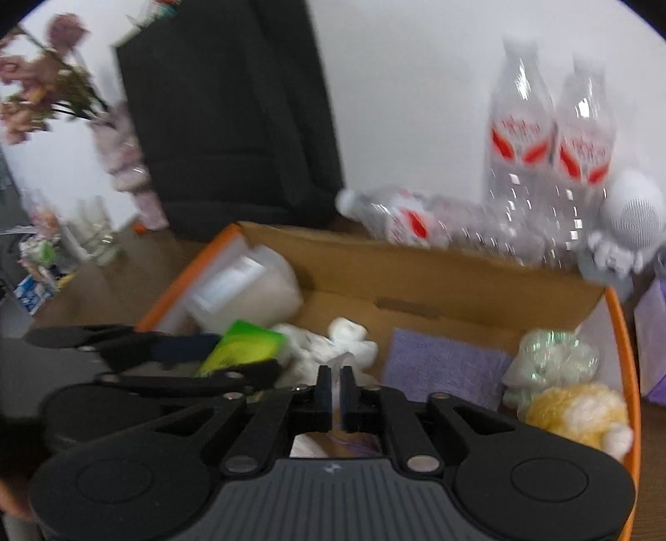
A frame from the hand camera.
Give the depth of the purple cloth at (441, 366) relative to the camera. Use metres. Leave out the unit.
0.186
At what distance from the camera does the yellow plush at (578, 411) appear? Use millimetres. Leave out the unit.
91
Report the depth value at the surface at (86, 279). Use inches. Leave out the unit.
16.7
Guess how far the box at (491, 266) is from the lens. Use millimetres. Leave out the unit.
202
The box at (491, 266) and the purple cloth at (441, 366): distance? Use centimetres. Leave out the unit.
8.2
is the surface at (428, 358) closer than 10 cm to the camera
no
